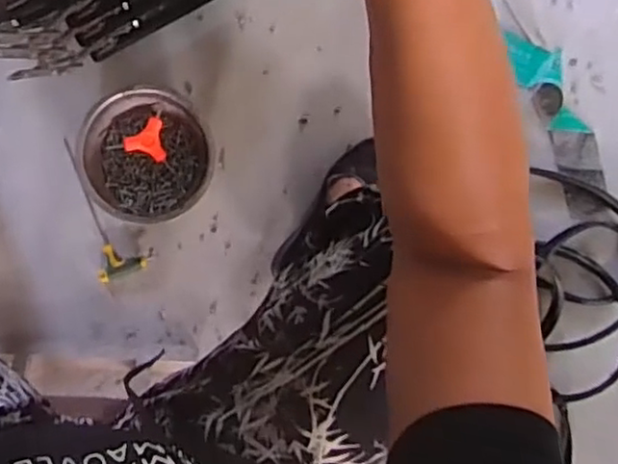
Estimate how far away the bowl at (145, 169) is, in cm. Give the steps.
Opposite edges: (145, 86), (145, 224)
True size ≈ 18.9 cm
Size in pixels = 224 - 86 = 138 px
Focal length ≈ 670 px
Distance from the camera = focal length · true size / size in pixels = 670 · 18.9 / 138 = 91.8 cm
